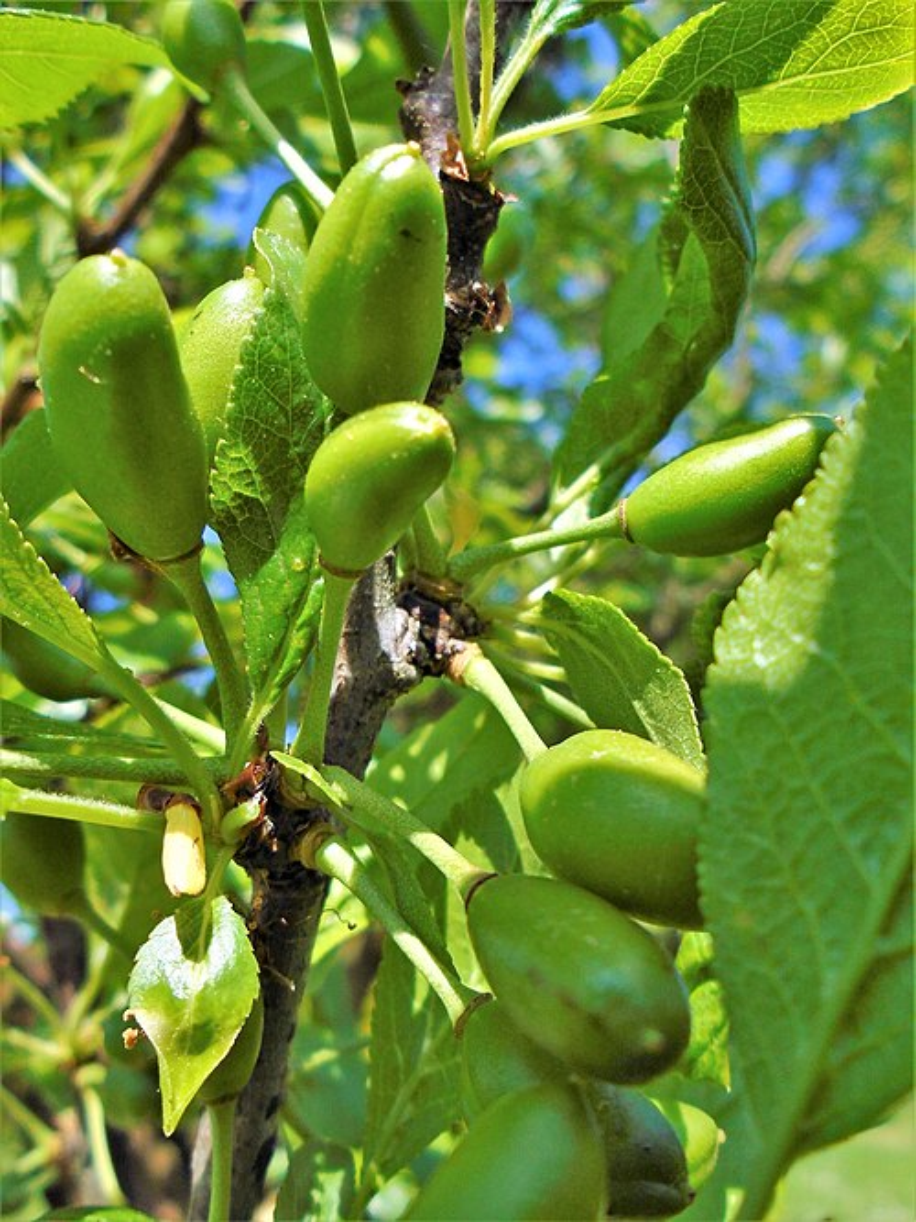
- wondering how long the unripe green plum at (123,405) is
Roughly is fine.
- 2 centimetres.
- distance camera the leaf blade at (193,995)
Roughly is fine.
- That's 12 centimetres.
